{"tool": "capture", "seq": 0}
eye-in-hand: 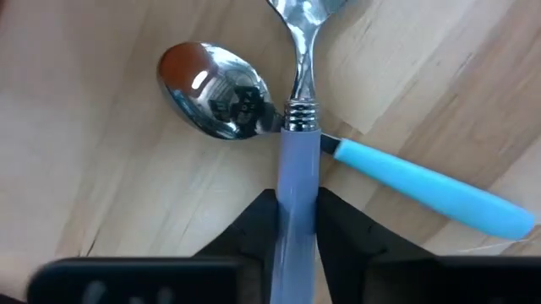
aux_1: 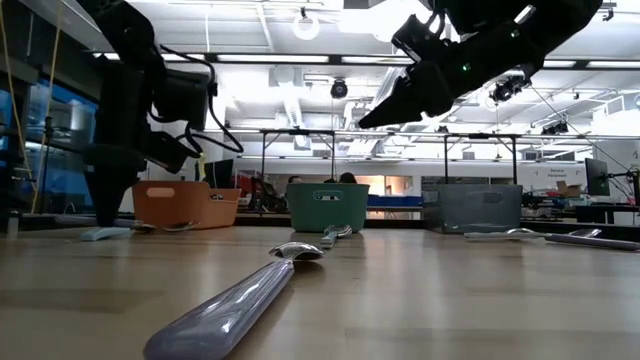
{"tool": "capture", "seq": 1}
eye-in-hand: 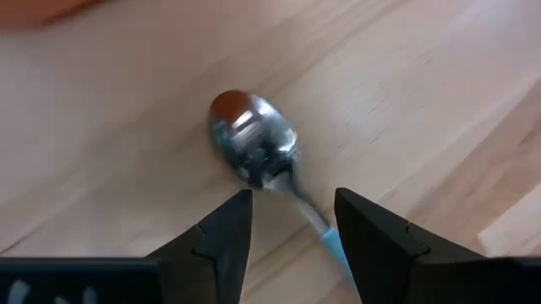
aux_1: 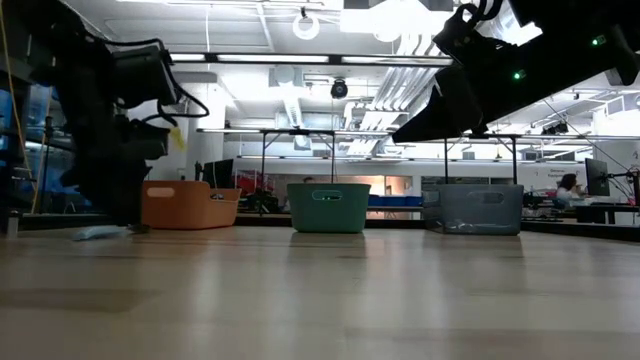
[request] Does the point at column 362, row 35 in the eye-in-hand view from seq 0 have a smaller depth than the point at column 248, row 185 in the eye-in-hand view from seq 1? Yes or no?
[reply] Yes.
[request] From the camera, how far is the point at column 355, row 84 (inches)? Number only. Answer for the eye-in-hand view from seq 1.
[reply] 4.8
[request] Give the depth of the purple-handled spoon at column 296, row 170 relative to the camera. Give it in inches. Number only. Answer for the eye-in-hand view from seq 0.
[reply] 3.7
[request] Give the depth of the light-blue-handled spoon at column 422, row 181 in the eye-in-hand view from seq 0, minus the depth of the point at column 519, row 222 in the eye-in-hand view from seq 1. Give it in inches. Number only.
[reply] -1.3
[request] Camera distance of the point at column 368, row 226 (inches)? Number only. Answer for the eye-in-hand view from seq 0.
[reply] 2.8
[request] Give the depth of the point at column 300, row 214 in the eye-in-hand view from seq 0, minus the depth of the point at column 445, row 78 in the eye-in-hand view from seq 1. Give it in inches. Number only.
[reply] -1.2
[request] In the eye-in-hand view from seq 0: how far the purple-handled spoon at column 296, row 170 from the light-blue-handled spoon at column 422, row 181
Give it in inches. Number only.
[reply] 1.9
